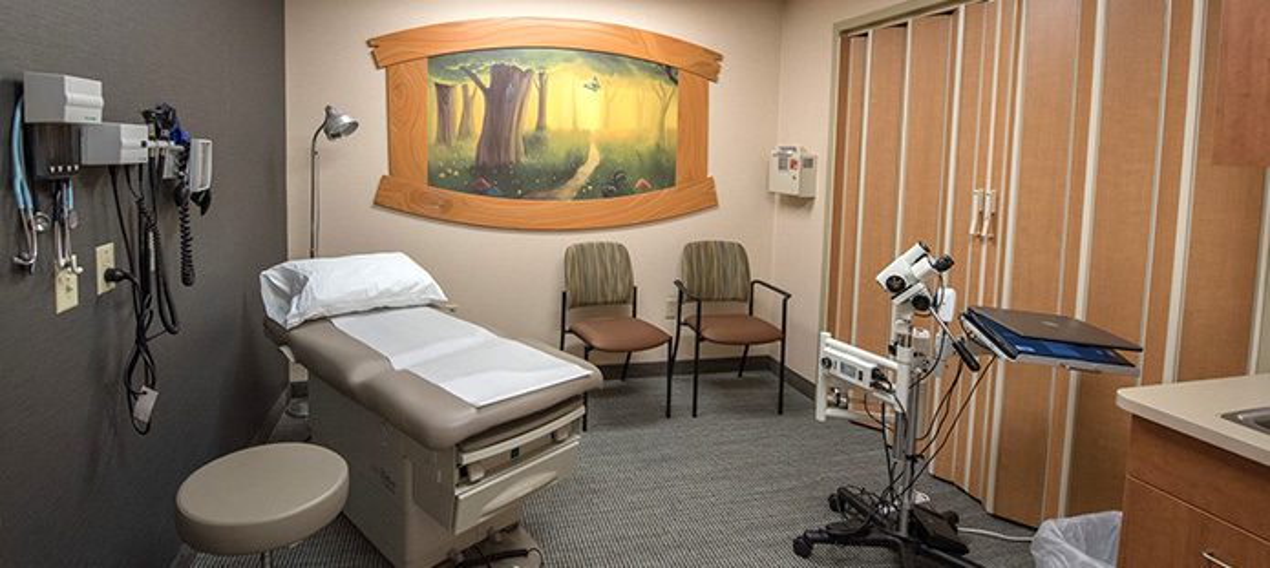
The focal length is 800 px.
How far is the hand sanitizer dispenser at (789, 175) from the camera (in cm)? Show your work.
Endpoints: (792, 144), (792, 197)
Actual span: about 28.7 cm
Span in pixels = 197 - 144 = 53 px
Distance from the camera = focal length * actual span / span in pixels = 800 * 28.7 / 53 = 433.2 cm
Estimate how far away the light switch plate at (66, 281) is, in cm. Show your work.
Endpoints: (68, 257), (68, 310)
Actual span: about 11.3 cm
Span in pixels = 310 - 257 = 53 px
Distance from the camera = focal length * actual span / span in pixels = 800 * 11.3 / 53 = 170.6 cm
